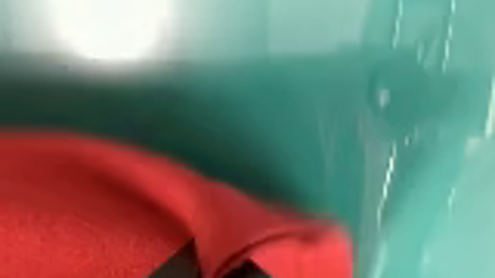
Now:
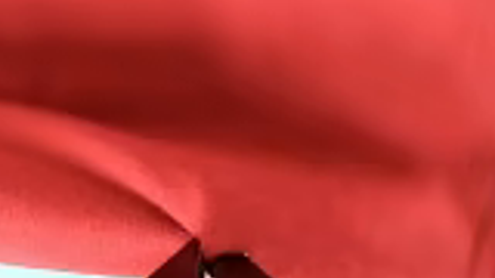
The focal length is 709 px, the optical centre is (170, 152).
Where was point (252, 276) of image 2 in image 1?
on the gripper
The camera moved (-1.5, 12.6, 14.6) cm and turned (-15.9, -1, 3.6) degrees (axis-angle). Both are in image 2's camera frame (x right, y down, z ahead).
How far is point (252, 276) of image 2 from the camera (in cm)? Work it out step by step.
Same point in image 1: it moves with the camera, so can't triangulate
Estimated depth ≈ 14.3 cm
